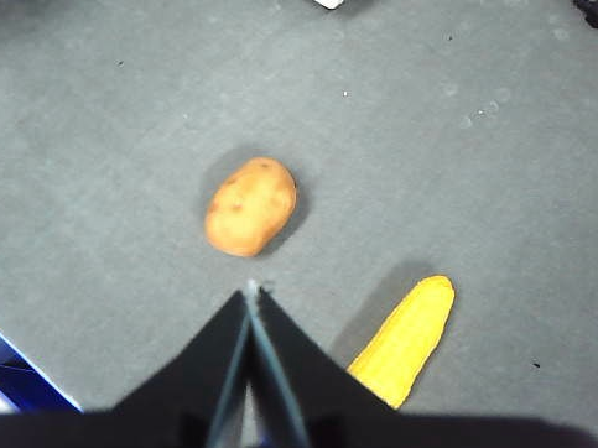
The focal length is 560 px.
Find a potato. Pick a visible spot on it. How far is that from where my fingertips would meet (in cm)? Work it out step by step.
Where the fingertips would meet: pixel (252, 303), depth: about 13.4 cm
Potato: pixel (251, 204), depth: about 44.5 cm
Ahead = object depth - fingertip depth = 44.5 - 13.4 = 31.1 cm
Right of the fingertips: about 0.0 cm
Down from the fingertips: about -1.9 cm
Total distance = sqrt(ahead^2 + right^2 + down^2) = sqrt(31.1^2 + 0.0^2 + (-1.9)^2) = 31.2 cm
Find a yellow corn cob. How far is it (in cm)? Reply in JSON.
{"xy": [393, 359], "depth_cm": 41.1}
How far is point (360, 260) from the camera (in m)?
0.49
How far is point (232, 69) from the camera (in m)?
0.56
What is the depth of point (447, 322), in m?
0.47
